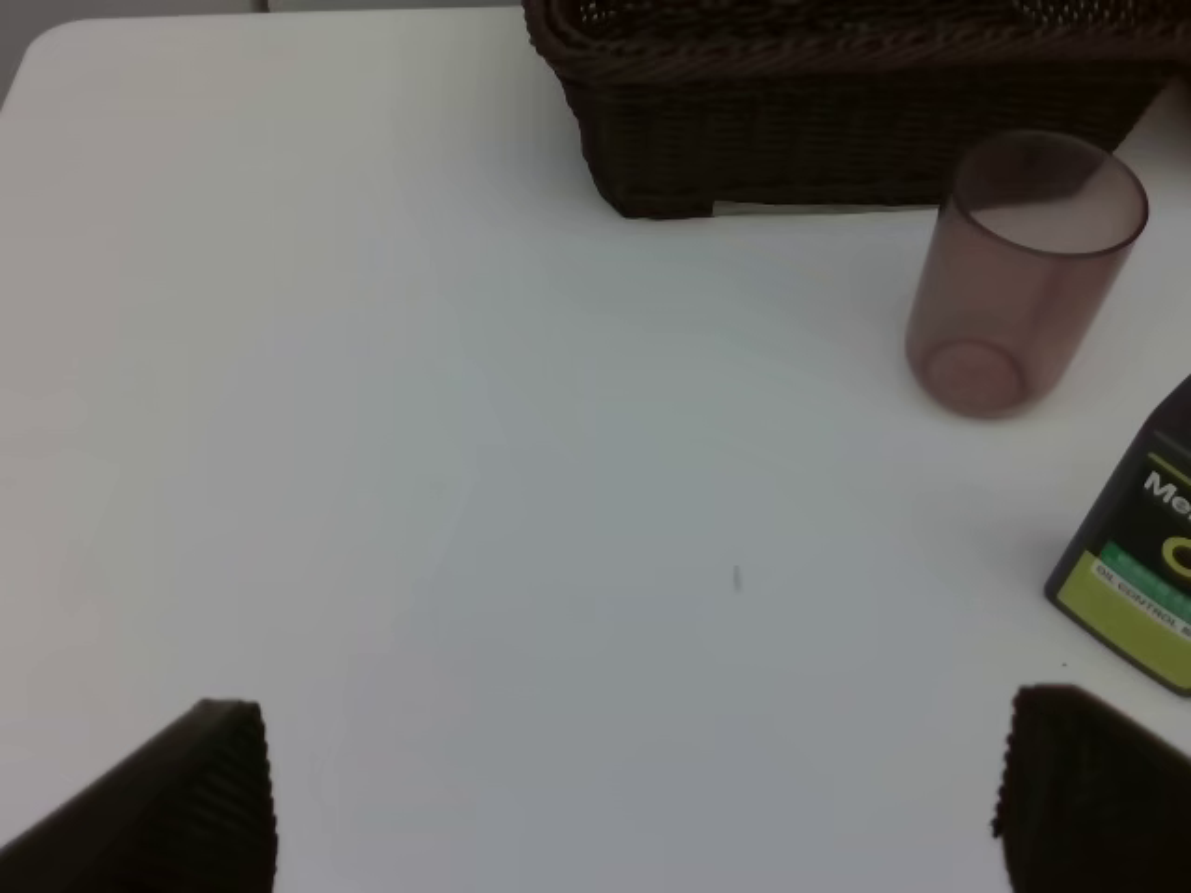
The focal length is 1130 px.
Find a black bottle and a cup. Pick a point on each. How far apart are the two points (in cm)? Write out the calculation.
Black bottle: at (1134, 577), depth ≈ 37.8 cm
Cup: at (1018, 279), depth ≈ 41.5 cm
Offset across the image ≈ 10.6 cm
Depth offset = 41.5 - 37.8 = 3.7 cm
Straight-line distance = √(offset across the image² + depth offset²) = √(10.6² + 3.7²) = 11.2 cm
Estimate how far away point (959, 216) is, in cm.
41.8
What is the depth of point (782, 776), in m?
0.378
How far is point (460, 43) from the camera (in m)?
0.671
